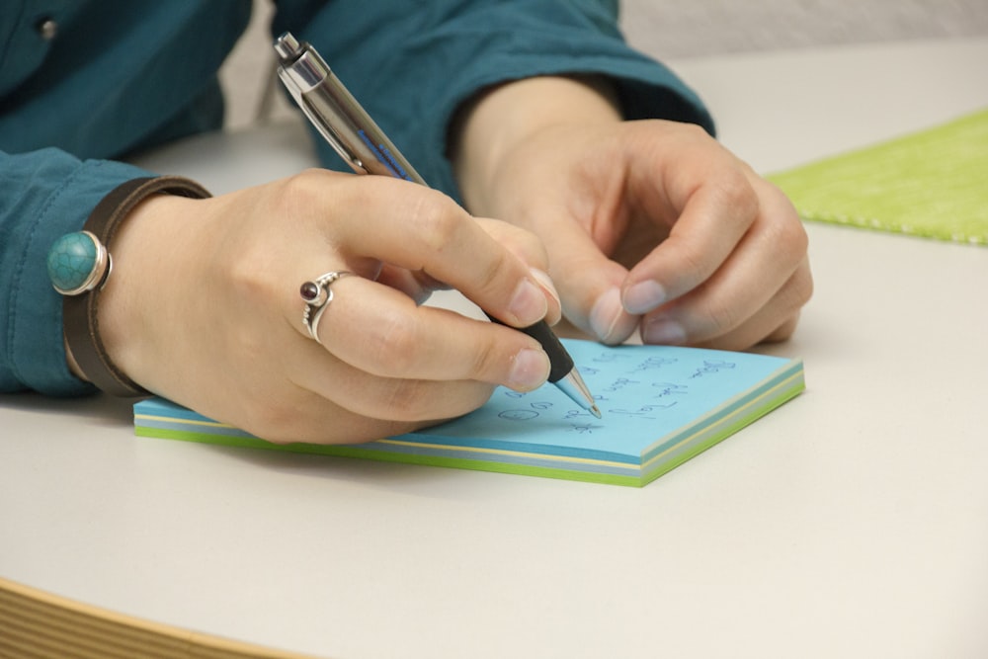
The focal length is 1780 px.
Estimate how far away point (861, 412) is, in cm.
50.1
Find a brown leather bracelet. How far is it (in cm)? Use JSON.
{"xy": [98, 279], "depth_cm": 52.7}
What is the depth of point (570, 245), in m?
0.578
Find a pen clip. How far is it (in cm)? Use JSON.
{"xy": [320, 123], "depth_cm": 46.5}
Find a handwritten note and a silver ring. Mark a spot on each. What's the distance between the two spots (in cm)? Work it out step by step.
Handwritten note: pixel (559, 429), depth ≈ 48.5 cm
Silver ring: pixel (318, 299), depth ≈ 45.8 cm
Offset in the image plane ≈ 7.2 cm
Depth offset = 48.5 − 45.8 = 2.7 cm
Distance = √(offset in the image plane² + depth offset²) = √(7.2² + 2.7²) = 7.7 cm
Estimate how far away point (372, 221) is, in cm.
46.3
